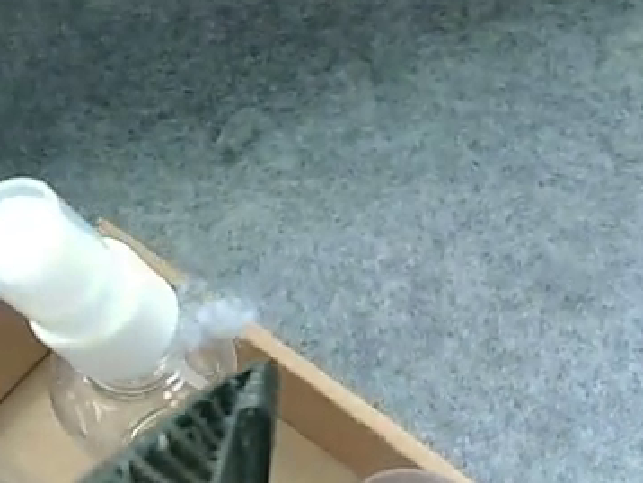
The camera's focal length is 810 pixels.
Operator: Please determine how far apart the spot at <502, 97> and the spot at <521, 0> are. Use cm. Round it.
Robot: 6 cm
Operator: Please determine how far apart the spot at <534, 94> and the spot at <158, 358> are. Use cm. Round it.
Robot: 24 cm
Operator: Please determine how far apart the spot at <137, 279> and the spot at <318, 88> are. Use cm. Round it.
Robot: 20 cm
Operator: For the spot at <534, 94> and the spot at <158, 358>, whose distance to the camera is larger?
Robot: the spot at <534, 94>
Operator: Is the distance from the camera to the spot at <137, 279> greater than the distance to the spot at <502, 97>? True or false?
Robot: false
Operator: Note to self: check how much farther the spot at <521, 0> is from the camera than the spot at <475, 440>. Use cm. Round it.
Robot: 9 cm
